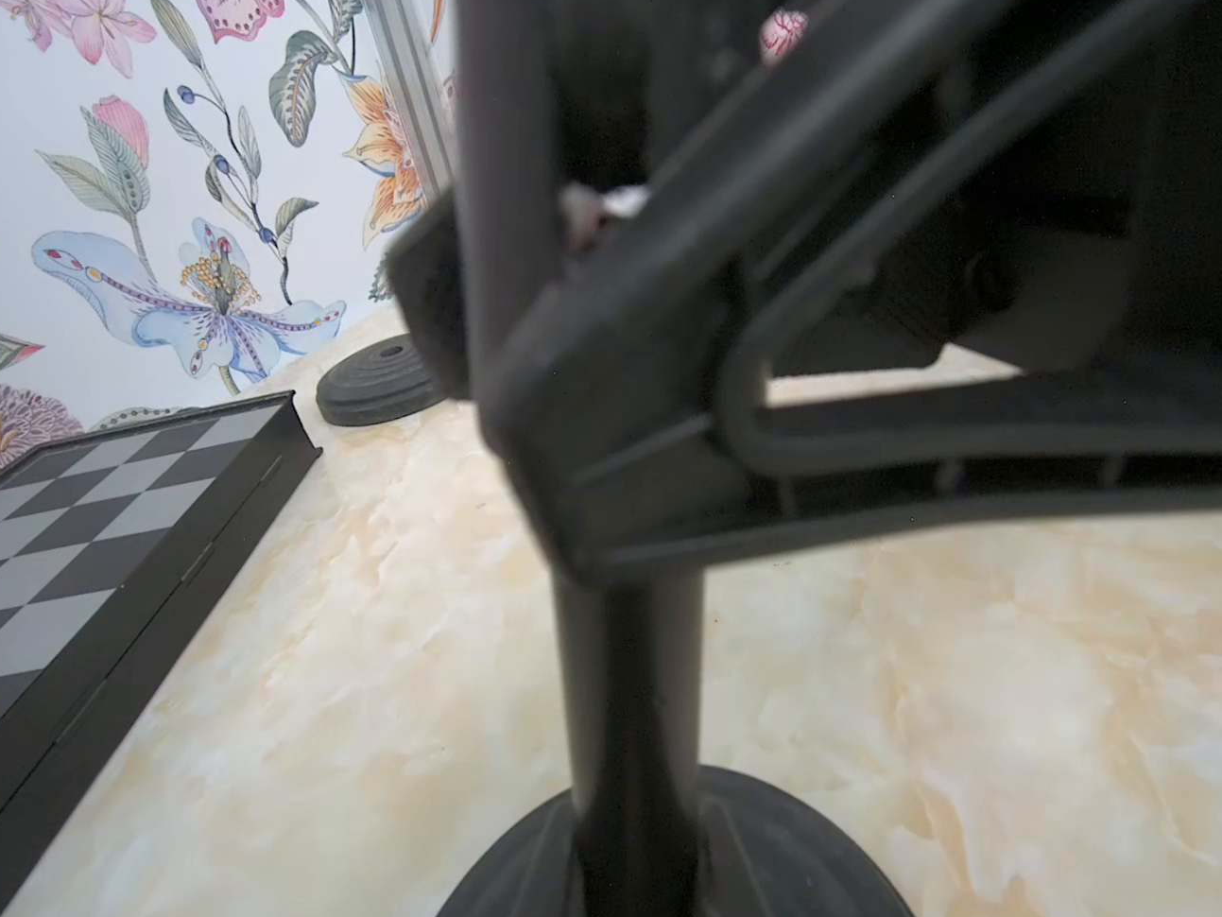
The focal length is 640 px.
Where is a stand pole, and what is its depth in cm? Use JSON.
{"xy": [629, 867], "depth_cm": 7.1}
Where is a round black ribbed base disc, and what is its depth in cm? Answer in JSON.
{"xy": [378, 387], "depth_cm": 40.3}
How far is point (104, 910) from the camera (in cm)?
17.3
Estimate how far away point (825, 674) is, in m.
0.192
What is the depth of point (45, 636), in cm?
21.2
